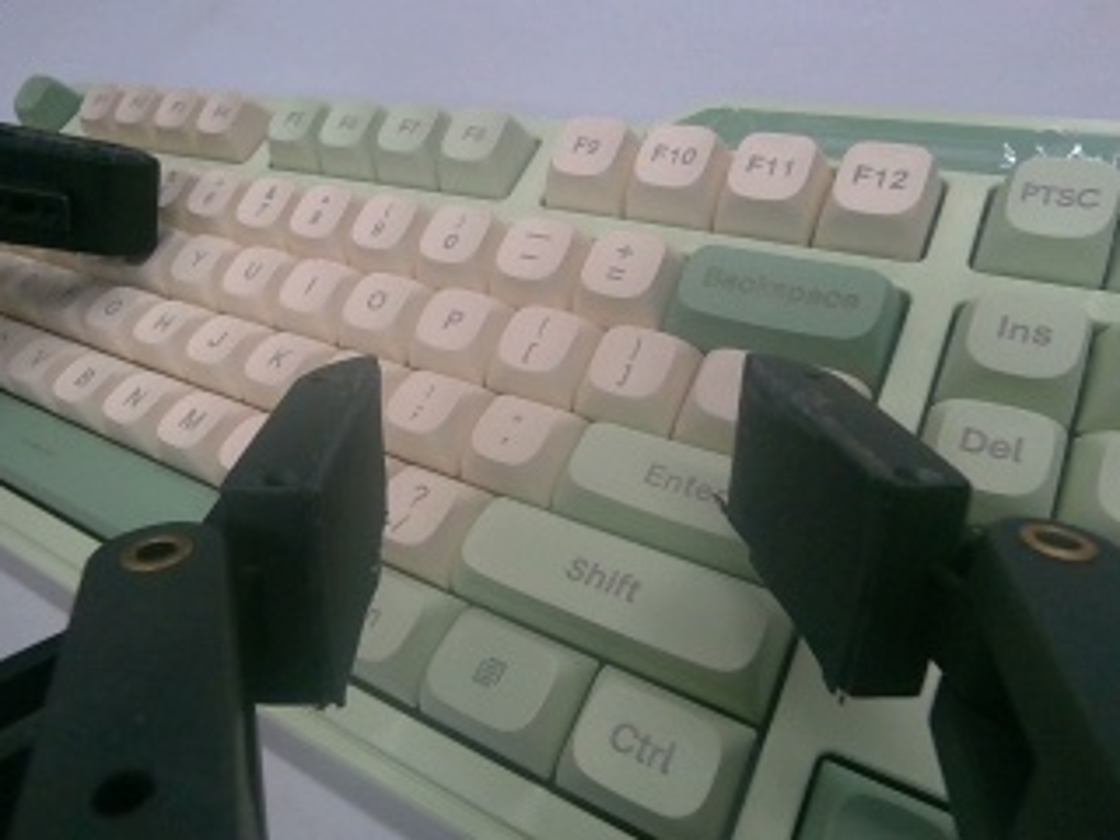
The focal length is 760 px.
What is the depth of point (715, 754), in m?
0.095
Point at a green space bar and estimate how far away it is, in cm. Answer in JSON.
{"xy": [103, 484], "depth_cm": 15.3}
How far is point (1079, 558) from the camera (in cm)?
6.6
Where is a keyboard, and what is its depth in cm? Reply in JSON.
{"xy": [995, 264], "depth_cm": 12.3}
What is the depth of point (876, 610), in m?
0.072
